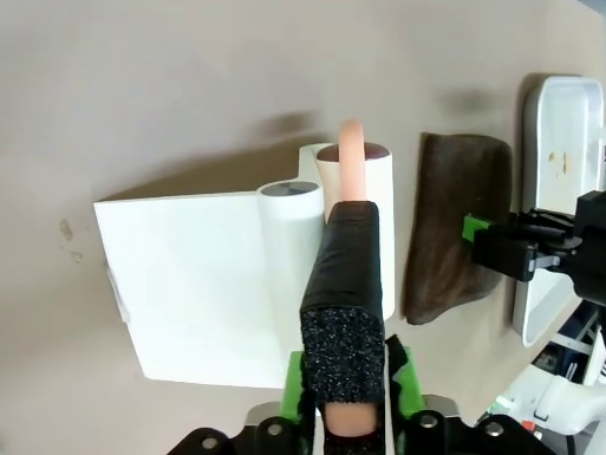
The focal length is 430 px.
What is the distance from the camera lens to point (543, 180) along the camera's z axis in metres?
0.497

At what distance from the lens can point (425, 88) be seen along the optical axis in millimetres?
318

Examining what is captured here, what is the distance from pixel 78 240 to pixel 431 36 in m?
0.291

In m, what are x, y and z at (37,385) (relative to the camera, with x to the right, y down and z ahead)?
(-0.141, 0.082, 0.185)

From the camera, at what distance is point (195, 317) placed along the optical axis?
0.199 metres

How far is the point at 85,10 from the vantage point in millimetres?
165

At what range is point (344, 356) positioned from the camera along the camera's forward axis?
0.101m

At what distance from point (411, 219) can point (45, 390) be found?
0.940 feet

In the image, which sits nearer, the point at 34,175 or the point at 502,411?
the point at 34,175

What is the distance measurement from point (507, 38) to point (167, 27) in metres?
0.353

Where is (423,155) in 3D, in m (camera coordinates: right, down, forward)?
(0.096, -0.058, 0.332)

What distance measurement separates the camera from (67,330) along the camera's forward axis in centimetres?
19.3

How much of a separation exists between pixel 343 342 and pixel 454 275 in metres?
0.309

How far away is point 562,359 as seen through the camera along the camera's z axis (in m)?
1.945

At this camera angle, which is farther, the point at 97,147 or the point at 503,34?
the point at 503,34

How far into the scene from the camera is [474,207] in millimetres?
378

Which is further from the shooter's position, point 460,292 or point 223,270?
point 460,292
